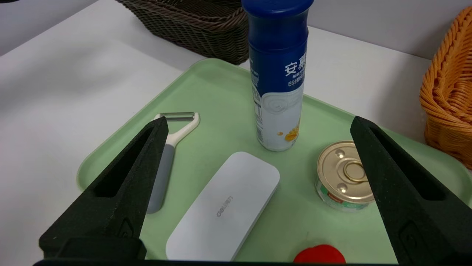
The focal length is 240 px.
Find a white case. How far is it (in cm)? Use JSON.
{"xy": [207, 238], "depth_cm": 21.7}
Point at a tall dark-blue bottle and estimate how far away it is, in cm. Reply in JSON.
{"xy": [277, 37], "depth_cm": 16.9}
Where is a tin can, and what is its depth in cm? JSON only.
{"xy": [341, 183], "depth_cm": 22.5}
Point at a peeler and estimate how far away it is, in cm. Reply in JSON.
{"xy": [190, 116], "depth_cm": 33.6}
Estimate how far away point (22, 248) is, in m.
0.27
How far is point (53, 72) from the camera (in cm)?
45.5
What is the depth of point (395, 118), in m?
0.30
